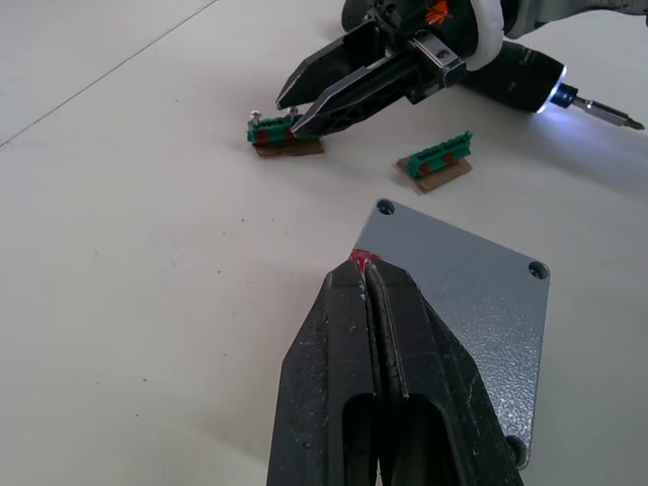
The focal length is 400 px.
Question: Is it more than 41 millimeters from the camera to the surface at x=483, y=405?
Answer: Yes

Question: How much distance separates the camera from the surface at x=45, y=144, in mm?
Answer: 225

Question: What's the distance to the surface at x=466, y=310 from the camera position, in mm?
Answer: 135

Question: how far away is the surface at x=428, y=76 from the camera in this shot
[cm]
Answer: 20.6

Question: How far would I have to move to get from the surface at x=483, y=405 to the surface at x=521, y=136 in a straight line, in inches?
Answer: 10.7

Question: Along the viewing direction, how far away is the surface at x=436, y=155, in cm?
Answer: 23.3

